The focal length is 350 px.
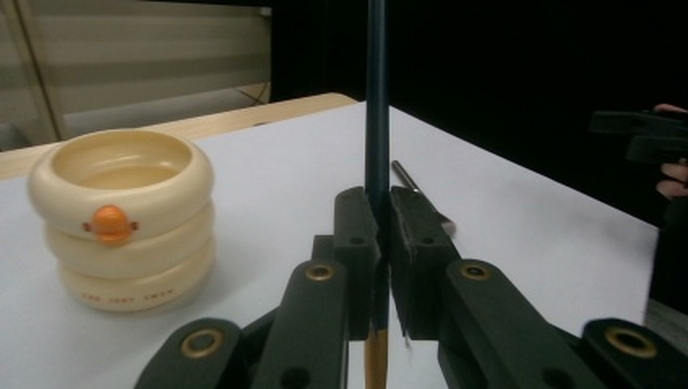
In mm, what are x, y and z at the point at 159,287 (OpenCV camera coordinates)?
(-124, 62, 235)

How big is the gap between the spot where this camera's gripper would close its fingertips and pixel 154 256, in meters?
0.169

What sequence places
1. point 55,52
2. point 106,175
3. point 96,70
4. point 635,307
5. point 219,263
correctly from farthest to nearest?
point 96,70, point 55,52, point 635,307, point 219,263, point 106,175

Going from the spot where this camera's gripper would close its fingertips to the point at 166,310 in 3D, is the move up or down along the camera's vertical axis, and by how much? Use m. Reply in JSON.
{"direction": "down", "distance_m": 0.075}

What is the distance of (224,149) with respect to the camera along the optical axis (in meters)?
0.443

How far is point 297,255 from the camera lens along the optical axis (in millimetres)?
317

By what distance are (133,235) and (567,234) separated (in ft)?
1.469

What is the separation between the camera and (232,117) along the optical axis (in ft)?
1.867

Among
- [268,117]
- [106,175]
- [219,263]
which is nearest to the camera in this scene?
[106,175]

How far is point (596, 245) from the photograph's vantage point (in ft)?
1.355

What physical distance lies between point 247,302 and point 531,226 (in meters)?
0.341

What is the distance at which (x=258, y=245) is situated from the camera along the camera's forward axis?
31.7cm

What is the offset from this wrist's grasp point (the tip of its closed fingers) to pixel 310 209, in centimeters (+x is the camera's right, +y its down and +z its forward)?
(-4.5, 0.8, 26.0)

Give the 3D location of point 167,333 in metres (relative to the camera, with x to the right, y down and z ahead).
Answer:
(-0.119, 0.094, 0.236)

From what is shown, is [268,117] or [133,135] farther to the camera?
[268,117]

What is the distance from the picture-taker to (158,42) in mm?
1407

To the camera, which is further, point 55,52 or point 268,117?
point 55,52

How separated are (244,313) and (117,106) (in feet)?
4.853

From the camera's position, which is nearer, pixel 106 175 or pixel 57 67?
pixel 106 175

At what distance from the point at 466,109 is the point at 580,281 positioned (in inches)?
35.15

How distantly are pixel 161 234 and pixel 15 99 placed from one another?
4.467 feet

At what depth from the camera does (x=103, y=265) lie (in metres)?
0.209

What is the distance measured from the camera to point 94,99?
1.321 metres

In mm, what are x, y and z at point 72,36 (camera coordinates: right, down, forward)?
(-920, -537, 1180)

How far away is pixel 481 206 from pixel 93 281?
15.71 inches

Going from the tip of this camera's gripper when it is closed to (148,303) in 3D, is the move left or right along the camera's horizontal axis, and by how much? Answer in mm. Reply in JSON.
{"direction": "left", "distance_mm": 142}

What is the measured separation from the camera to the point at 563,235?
418 mm
